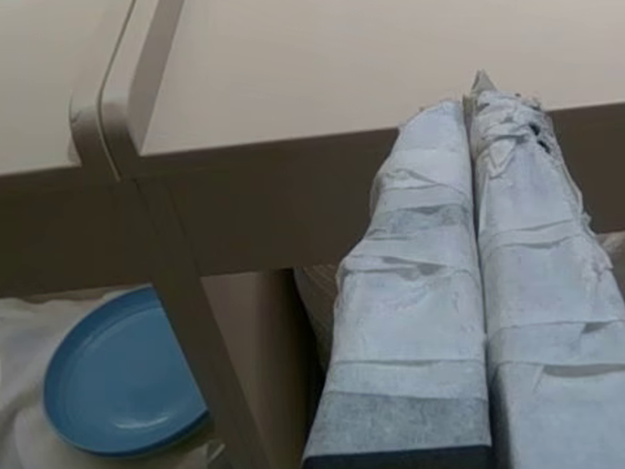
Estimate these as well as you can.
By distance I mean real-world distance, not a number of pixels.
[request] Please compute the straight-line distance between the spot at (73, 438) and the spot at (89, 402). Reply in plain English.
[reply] In the real scene, the spot at (73, 438) and the spot at (89, 402) are separated by 4.9 centimeters, point to point.
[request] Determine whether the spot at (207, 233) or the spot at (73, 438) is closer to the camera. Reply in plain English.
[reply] Comparing the spot at (207, 233) and the spot at (73, 438), the smaller distance from the camera belongs to the spot at (207, 233).
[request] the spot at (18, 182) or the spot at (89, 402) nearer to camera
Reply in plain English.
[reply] Measured from the camera, the closer of the spot at (18, 182) and the spot at (89, 402) is the spot at (18, 182).
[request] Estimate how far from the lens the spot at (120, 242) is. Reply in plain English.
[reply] The spot at (120, 242) is at a depth of 47.6 centimeters.
